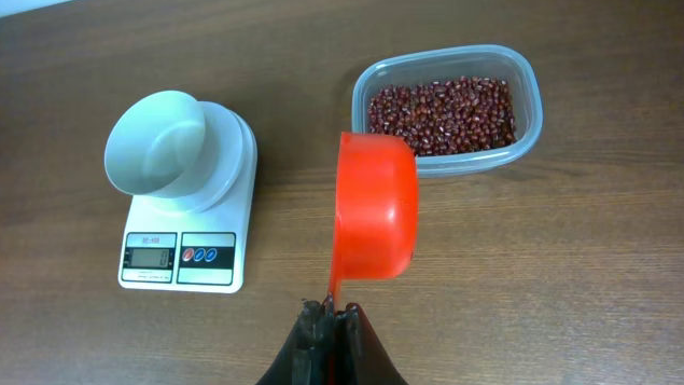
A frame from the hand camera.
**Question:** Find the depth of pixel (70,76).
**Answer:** 0.562 metres

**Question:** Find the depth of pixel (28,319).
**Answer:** 0.421 metres

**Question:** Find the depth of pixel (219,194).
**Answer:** 0.377 metres

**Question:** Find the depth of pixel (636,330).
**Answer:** 0.286 metres

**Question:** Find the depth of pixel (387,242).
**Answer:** 0.108 metres

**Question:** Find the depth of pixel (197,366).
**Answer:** 0.356 metres

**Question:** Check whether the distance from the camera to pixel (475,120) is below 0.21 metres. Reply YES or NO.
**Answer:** NO

